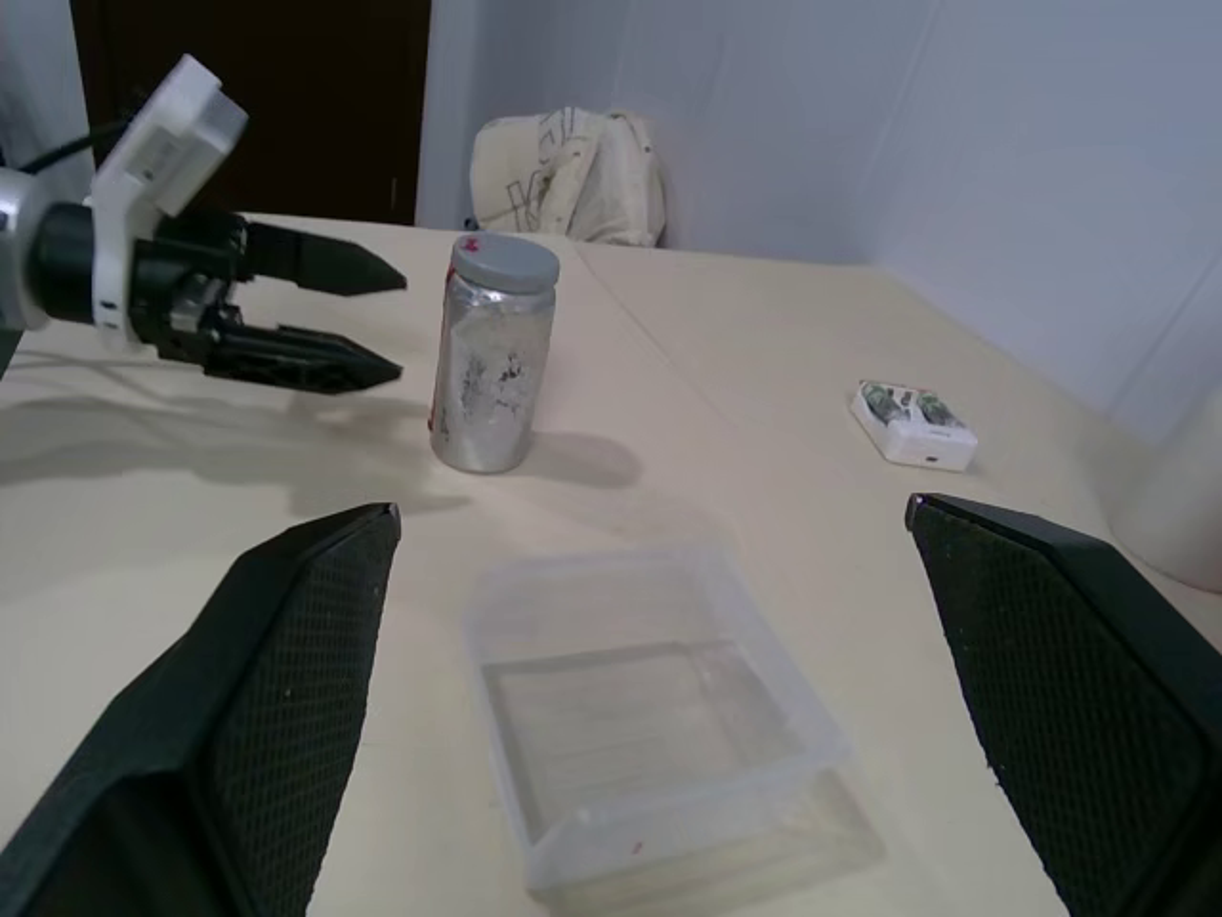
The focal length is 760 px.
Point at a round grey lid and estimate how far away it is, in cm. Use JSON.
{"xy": [503, 262], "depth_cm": 33.4}
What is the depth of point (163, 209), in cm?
28.4
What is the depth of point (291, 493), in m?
0.350
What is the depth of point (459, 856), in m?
0.228
